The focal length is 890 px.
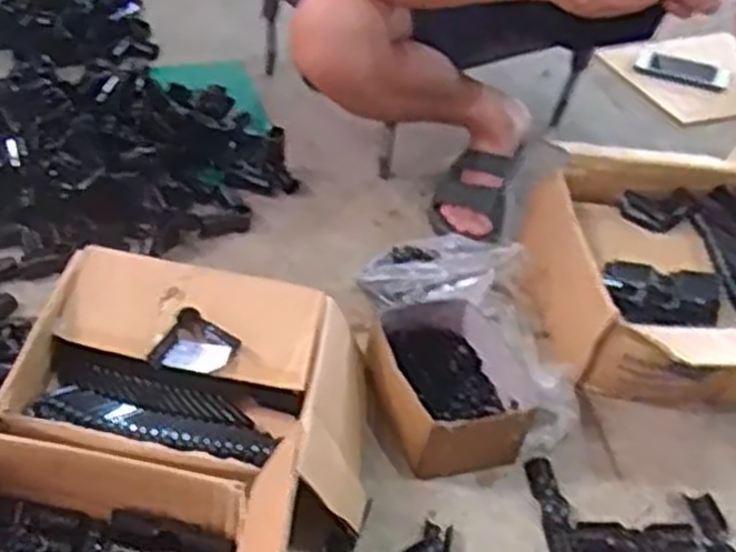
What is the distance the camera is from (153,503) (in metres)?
0.892

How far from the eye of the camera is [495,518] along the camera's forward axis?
40.92 inches

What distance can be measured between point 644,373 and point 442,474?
1.010ft

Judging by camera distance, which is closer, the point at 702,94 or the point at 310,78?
the point at 310,78

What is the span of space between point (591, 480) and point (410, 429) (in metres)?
0.208

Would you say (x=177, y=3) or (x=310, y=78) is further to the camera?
(x=177, y=3)

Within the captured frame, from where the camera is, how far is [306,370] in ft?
3.333

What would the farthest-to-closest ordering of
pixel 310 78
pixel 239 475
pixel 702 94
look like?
pixel 702 94
pixel 310 78
pixel 239 475

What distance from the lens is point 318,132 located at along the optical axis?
1.634 metres

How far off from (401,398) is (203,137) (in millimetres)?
563

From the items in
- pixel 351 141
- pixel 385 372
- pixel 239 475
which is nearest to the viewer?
pixel 239 475

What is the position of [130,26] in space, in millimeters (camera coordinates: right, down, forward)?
(-455, -481, 1680)

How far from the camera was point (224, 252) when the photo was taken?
134.0 centimetres

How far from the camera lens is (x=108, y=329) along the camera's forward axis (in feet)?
3.467

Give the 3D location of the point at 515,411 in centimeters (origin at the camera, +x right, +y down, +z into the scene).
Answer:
(15.6, 15.2, 104.1)

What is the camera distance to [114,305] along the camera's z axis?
1.067 m

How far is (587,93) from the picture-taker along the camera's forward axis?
174.8 cm

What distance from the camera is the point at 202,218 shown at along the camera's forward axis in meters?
1.325

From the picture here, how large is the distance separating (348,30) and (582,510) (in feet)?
2.119

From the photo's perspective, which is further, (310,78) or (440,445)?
(310,78)

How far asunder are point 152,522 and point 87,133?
65.6 cm

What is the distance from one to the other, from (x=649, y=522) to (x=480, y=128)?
616 mm

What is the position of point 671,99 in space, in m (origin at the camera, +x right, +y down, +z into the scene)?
(0.525, -0.313, 1.810)
